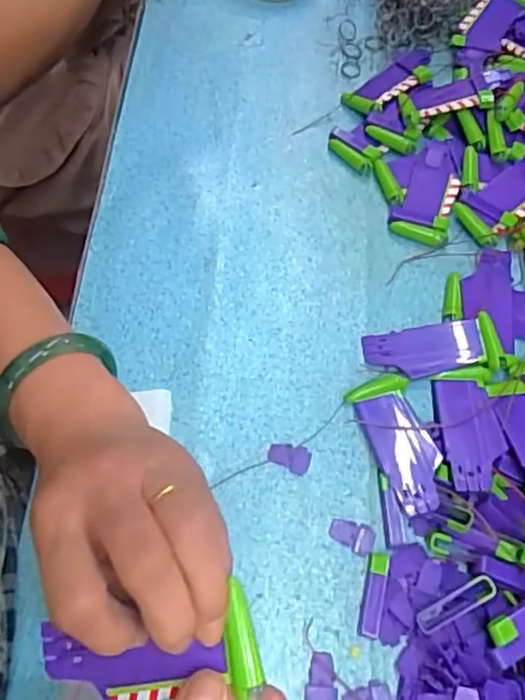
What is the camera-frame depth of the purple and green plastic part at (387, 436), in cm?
40.5
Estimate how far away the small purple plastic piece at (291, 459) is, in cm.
40.8
